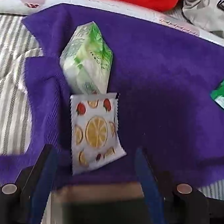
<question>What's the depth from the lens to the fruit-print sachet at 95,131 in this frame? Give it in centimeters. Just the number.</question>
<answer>17.4</answer>
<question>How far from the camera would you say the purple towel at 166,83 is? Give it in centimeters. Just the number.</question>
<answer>26.8</answer>
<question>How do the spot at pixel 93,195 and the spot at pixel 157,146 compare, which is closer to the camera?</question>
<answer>spot at pixel 93,195</answer>
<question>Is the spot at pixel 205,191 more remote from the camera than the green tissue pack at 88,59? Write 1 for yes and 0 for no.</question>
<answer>1</answer>
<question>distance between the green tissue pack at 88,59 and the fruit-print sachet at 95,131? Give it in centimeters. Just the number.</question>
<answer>6.3</answer>
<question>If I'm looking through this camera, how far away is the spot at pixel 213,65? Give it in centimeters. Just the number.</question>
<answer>31.1</answer>
